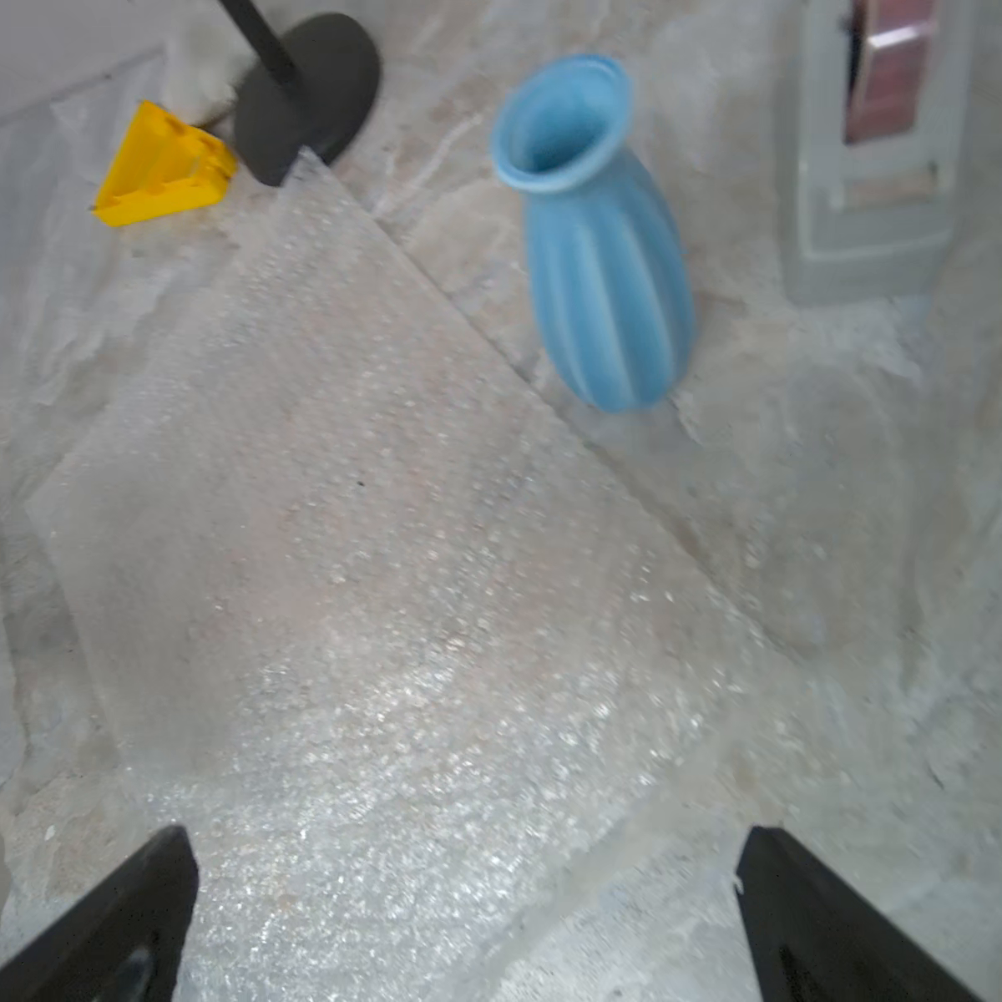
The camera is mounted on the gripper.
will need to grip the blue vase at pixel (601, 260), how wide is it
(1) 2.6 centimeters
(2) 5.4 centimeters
(2) 5.4 centimeters
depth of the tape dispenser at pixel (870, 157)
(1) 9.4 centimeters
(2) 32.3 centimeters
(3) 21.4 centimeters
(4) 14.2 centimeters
(3) 21.4 centimeters
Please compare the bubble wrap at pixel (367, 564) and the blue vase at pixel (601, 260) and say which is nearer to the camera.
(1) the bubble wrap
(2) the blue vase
(2) the blue vase
